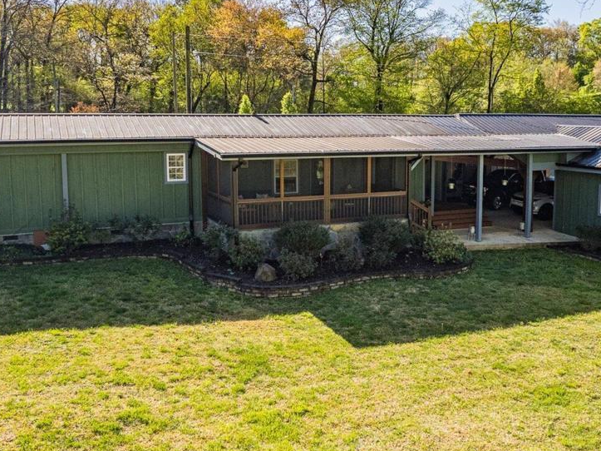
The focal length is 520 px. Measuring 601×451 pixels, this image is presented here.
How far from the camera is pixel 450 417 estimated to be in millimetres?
6474

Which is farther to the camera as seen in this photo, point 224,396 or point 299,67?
point 299,67

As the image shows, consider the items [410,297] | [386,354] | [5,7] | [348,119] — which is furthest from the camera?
[5,7]

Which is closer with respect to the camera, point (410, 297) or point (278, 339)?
point (278, 339)

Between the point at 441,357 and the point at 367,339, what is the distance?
1315 millimetres

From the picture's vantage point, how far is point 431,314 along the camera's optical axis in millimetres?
10082

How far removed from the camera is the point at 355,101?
32663 millimetres

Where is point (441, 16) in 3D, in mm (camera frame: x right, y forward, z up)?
(8810, 31405, 13005)

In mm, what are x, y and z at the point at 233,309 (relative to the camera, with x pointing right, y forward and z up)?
(-1246, 10181, -1591)

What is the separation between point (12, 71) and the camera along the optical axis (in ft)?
117

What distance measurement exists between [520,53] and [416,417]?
1297 inches

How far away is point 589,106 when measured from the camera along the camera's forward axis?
3450cm

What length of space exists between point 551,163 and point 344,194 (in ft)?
23.1

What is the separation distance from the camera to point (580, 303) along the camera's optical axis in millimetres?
10764

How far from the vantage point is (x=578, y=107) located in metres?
34.6

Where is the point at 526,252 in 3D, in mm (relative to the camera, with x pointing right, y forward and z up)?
(6356, 14424, -747)

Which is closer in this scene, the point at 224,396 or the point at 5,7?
the point at 224,396

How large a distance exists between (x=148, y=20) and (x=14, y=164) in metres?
26.4

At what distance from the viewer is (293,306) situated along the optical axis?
10.5 metres

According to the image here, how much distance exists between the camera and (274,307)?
10.4 metres

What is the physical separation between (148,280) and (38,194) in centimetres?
429

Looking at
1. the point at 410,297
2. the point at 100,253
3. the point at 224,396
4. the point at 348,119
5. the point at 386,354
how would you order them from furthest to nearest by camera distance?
1. the point at 348,119
2. the point at 100,253
3. the point at 410,297
4. the point at 386,354
5. the point at 224,396

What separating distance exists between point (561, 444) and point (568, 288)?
22.0 ft
